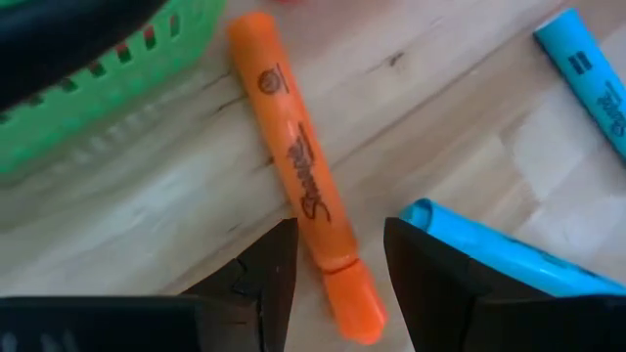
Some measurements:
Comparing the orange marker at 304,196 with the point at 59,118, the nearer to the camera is the point at 59,118.
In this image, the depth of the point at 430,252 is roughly 7.8 cm.
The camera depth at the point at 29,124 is 7.5 cm.
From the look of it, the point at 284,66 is 11.1 cm from the camera.
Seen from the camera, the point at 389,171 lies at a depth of 13.7 cm.
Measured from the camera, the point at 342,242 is 10.8 cm away.
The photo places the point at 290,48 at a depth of 13.1 cm.
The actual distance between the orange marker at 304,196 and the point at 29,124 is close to 7.5 cm.
